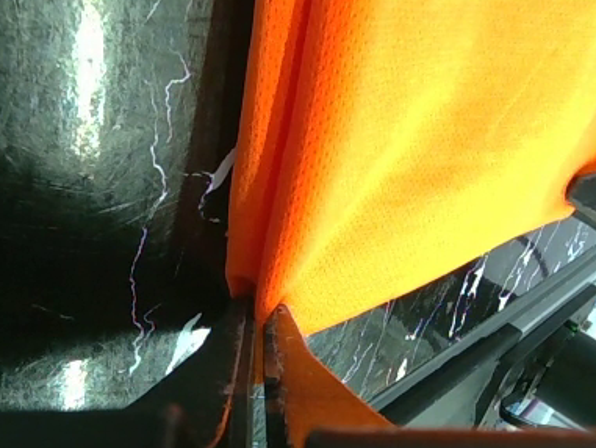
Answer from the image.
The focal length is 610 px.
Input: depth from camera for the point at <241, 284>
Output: 13.6 centimetres.
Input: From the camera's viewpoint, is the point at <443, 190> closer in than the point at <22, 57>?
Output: Nope.
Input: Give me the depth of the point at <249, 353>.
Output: 11.6 centimetres.
